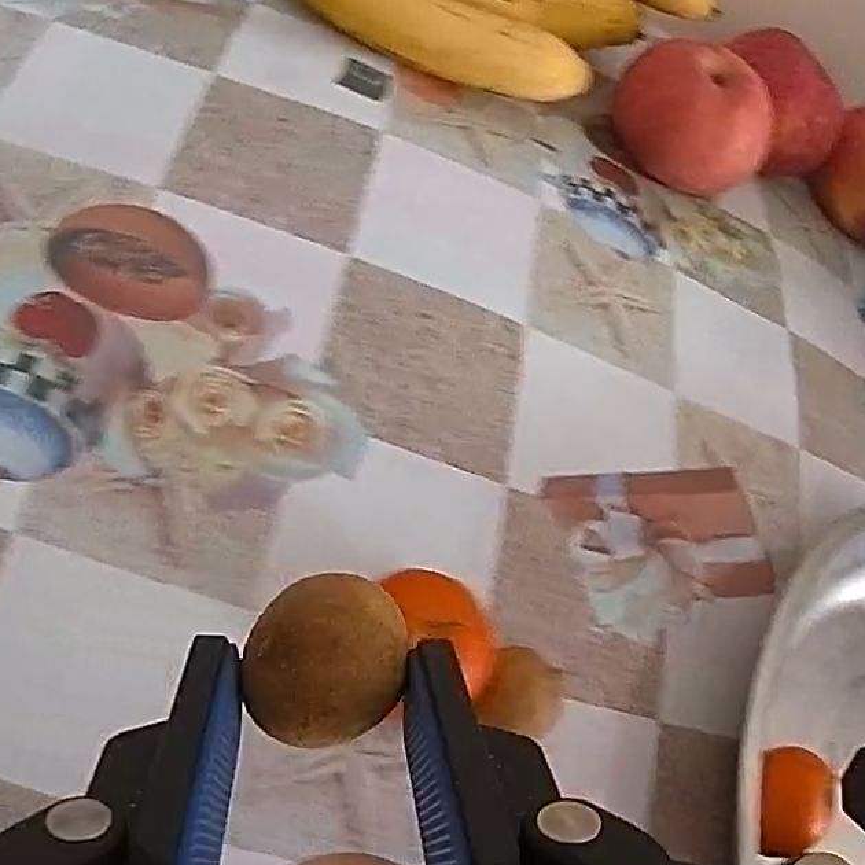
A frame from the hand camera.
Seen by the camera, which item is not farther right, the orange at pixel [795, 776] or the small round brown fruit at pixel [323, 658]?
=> the small round brown fruit
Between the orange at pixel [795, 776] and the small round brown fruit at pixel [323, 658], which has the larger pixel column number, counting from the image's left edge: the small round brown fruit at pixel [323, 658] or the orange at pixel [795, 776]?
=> the orange
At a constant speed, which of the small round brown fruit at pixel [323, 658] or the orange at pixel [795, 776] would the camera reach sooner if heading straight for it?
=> the small round brown fruit
